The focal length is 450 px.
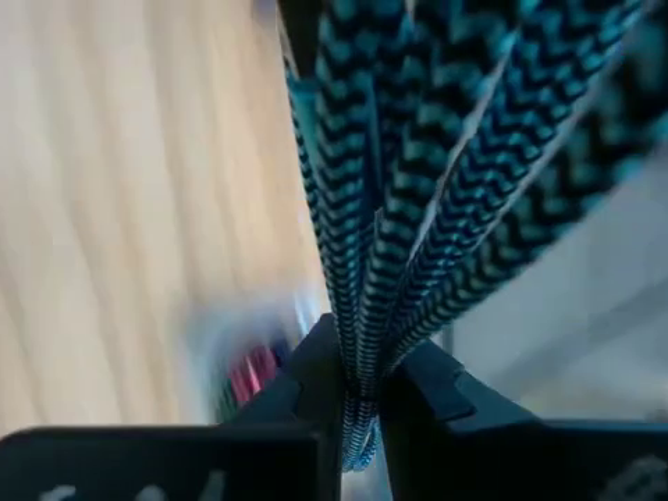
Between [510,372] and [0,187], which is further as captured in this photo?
[510,372]

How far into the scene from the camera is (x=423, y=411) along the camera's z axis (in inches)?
2.66

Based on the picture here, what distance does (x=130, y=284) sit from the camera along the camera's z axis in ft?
0.822

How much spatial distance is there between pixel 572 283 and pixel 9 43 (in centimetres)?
216.1

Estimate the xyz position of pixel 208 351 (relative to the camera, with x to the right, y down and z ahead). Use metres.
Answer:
(-0.079, 0.064, 0.281)

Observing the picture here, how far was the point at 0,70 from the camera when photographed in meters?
0.209

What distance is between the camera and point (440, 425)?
0.062m

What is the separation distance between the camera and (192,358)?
0.275 m

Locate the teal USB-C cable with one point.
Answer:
(433, 181)

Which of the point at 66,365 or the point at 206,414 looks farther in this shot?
the point at 206,414

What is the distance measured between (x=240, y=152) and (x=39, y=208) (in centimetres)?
11.7

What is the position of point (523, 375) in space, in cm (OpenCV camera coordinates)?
(79.8, 52.4, 191.2)

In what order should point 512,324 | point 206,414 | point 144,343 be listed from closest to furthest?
point 144,343, point 206,414, point 512,324

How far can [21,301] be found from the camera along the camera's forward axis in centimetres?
22.0

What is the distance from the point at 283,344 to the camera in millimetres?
313

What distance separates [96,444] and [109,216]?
23.6cm

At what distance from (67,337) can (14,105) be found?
0.120 metres

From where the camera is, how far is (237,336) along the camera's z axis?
0.292m
